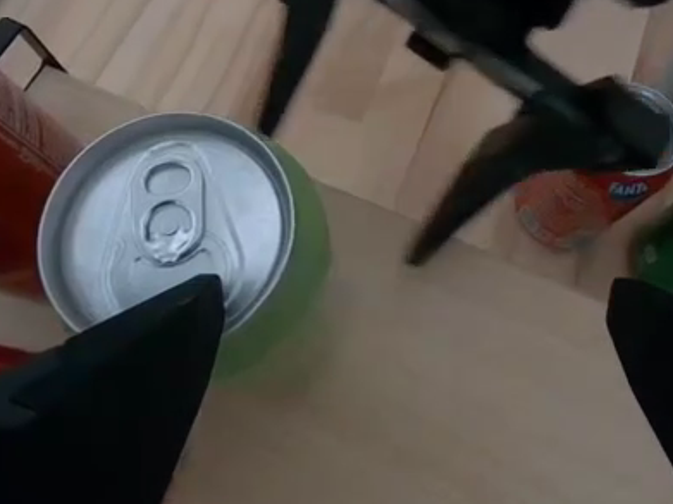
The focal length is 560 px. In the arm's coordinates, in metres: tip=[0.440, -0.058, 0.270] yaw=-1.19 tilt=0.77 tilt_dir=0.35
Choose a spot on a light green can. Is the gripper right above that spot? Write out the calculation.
Light green can: pixel (186, 248)
Where the gripper would land: (388, 381)
Error right in the picture ≈ -0.047 m
Error up in the picture ≈ 0.011 m
Picture right, in the arm's axes = (cos(yaw), sin(yaw)) = (cos(-1.19), sin(-1.19)) = (0.372, -0.928)
Picture up, in the arm's axes = (-sin(yaw), cos(yaw)) = (0.928, 0.372)
Move = error right × picture right + error up × picture up = -0.047 × (0.372, -0.928) + 0.011 × (0.928, 0.372) = (-0.007, 0.048) m
Target = tip + move = (0.440, -0.058) + (-0.007, 0.048) = (0.433, -0.010) m
Length of the move = √((-0.007)² + 0.048²) = 0.049 m
Lined up (within 0.02 m)? 0.049 ≥ 0.02, so no
